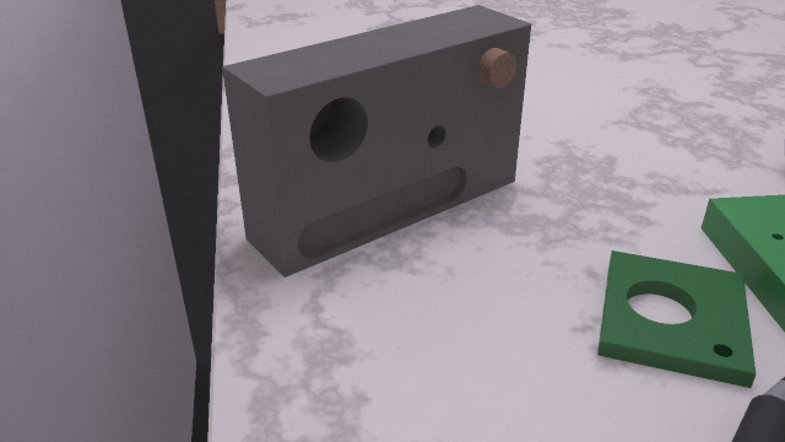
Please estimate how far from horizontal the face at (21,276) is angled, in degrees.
90 degrees
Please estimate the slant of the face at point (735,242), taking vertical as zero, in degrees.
0 degrees
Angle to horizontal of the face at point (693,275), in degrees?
0 degrees
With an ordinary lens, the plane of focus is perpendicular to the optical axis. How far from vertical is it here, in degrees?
33 degrees
